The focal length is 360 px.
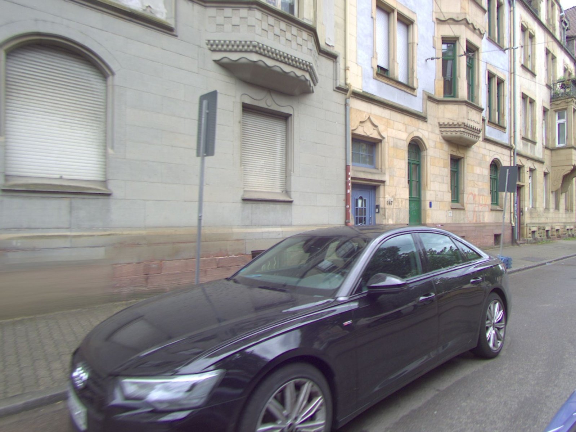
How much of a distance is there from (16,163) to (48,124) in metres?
0.70

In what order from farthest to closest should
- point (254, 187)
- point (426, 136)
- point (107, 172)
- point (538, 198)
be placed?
1. point (538, 198)
2. point (426, 136)
3. point (254, 187)
4. point (107, 172)

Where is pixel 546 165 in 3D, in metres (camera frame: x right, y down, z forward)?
(14.79, -2.80, 19.85)

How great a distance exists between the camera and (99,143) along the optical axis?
5967 mm

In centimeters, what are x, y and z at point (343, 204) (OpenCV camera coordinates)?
(147, -28, 931)

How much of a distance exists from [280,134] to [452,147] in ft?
25.8

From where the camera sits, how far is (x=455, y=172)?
13.9 metres

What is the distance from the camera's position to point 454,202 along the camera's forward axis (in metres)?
13.2

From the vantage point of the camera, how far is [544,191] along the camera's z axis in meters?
19.5

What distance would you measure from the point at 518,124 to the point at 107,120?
18.4 meters

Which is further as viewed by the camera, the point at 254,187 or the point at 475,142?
the point at 475,142

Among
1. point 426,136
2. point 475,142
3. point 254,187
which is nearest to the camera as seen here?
point 254,187

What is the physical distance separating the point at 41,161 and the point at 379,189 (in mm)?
8183

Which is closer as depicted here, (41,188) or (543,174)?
(41,188)

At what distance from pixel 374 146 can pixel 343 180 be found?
6.66ft

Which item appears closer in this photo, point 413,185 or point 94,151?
point 94,151

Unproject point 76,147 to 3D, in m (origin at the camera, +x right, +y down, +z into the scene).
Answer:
(-3.33, -1.04, 5.76)

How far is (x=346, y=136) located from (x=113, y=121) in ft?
18.2

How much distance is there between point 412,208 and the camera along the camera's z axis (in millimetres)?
11759

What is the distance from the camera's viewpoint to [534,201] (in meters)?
19.1

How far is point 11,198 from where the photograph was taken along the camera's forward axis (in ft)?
16.8

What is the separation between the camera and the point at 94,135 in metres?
5.91

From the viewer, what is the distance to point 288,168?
8.29 m
